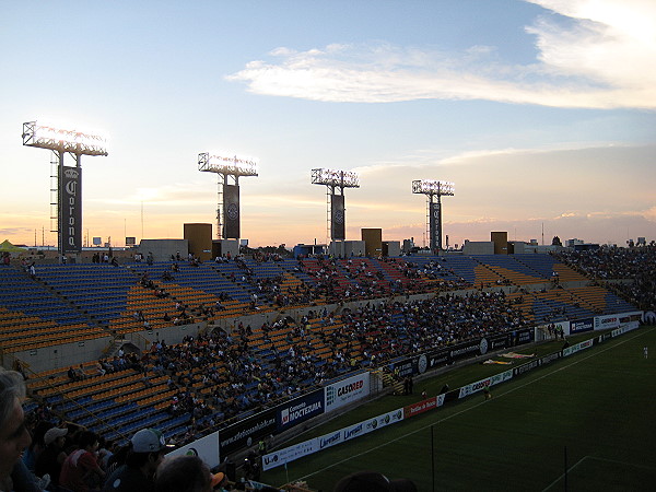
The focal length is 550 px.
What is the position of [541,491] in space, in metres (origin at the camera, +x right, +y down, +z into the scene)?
(7.96, 9.15, 20.44)

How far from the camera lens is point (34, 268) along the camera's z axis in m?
32.2

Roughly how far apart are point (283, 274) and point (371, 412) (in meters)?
19.8

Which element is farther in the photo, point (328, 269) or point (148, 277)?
point (328, 269)

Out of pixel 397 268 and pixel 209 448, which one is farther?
pixel 397 268

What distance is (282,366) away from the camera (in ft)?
114

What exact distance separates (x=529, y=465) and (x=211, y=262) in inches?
1196

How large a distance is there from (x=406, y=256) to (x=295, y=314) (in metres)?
26.9

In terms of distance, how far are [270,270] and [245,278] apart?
4064mm

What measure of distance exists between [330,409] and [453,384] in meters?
11.2

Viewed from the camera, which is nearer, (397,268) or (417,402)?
(417,402)

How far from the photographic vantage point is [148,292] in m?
36.6

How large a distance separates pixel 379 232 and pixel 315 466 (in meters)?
44.7

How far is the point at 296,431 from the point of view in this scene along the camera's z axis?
28.5 meters

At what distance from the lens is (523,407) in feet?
105

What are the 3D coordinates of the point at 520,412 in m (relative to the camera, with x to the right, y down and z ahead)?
(10.92, 9.44, 31.05)

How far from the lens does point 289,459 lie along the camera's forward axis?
23.9 meters

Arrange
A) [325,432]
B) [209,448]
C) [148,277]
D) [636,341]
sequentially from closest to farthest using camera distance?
[209,448] < [325,432] < [148,277] < [636,341]

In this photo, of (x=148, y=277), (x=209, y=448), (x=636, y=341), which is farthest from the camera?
(x=636, y=341)

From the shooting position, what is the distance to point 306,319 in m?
42.8

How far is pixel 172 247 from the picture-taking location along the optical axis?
45656mm

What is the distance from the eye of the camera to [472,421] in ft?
97.7

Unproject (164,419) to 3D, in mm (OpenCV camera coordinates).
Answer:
(-7599, 8056, 25500)
